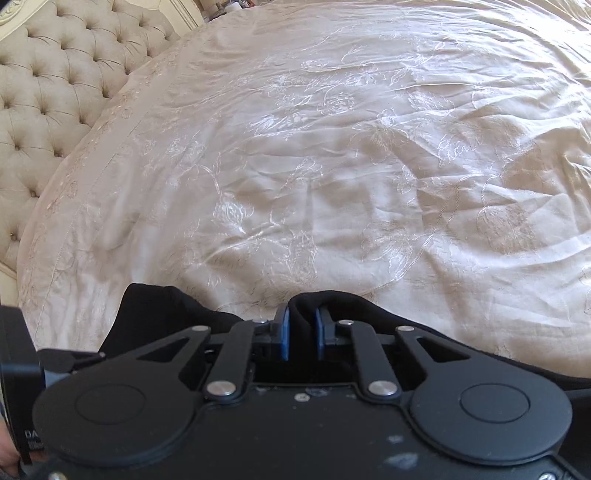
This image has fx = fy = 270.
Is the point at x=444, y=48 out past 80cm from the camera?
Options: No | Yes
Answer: No
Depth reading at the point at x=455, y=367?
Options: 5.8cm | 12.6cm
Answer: 5.8cm
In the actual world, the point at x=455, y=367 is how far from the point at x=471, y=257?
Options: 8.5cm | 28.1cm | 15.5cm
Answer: 15.5cm
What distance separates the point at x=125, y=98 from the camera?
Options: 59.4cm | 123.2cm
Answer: 59.4cm
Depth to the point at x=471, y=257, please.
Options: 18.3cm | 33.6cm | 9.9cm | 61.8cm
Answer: 18.3cm
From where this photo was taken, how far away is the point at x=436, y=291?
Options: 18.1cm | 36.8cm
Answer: 18.1cm
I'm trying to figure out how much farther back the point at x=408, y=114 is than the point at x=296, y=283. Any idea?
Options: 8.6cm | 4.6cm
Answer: 4.6cm
